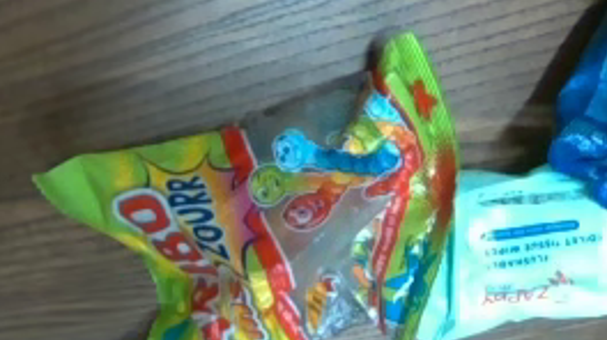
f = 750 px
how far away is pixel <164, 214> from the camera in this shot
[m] 0.290 metres
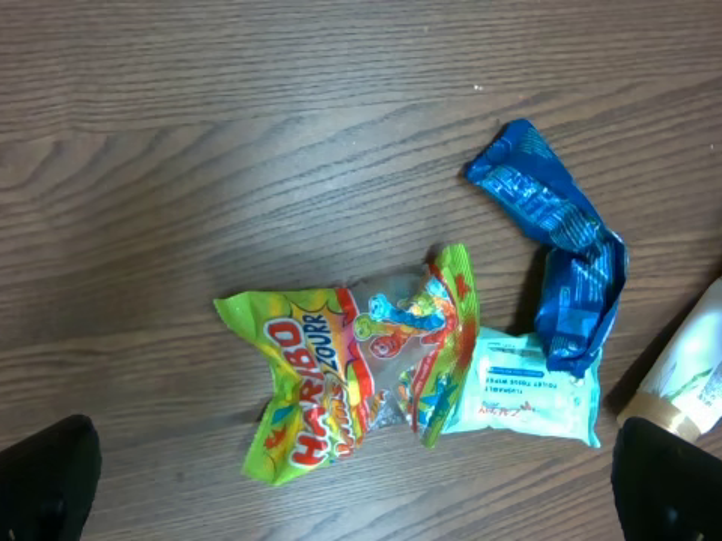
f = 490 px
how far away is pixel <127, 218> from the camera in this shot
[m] 0.303 metres
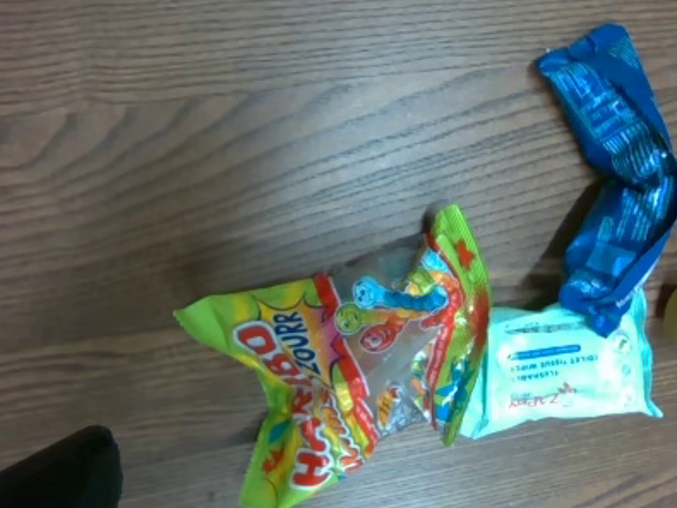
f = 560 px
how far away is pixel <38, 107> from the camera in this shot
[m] 0.313 metres
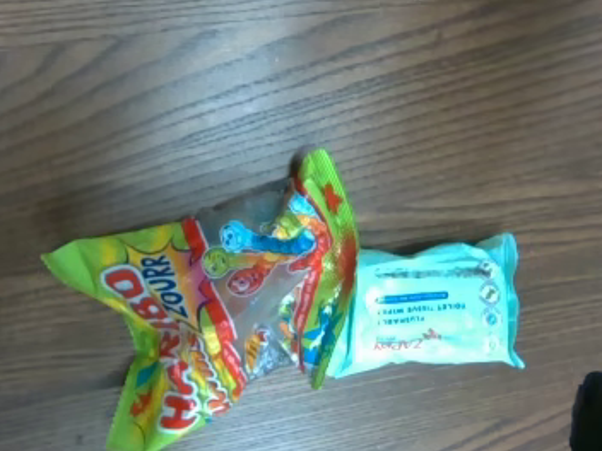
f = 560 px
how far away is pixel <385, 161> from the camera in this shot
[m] 0.350 metres
